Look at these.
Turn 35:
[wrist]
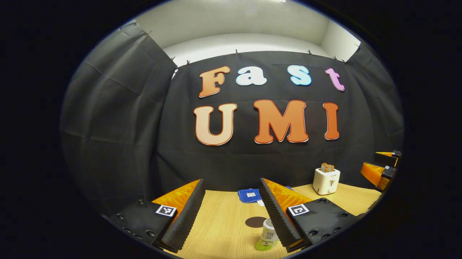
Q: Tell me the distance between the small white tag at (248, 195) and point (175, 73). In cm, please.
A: 152.4
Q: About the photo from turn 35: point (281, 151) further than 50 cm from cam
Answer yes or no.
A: Yes.
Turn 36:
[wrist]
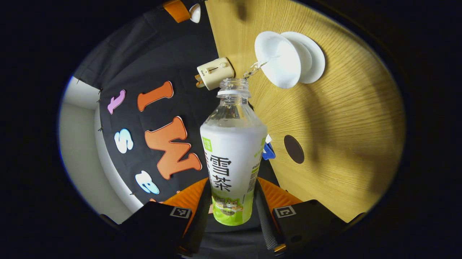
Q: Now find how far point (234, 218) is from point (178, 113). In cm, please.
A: 66.5
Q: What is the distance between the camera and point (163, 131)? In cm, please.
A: 61.9
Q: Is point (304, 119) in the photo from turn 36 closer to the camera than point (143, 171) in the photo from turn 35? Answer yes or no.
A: Yes.
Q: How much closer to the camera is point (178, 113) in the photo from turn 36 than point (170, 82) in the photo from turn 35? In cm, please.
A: 39.1
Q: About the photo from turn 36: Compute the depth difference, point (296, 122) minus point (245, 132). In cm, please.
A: 15.2
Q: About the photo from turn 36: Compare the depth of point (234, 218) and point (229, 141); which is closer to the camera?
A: point (229, 141)
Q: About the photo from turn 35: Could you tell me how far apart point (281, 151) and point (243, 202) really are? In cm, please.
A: 41.1
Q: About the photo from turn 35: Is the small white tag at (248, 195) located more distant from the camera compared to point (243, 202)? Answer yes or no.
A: Yes.
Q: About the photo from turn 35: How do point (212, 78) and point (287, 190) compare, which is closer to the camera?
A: point (287, 190)
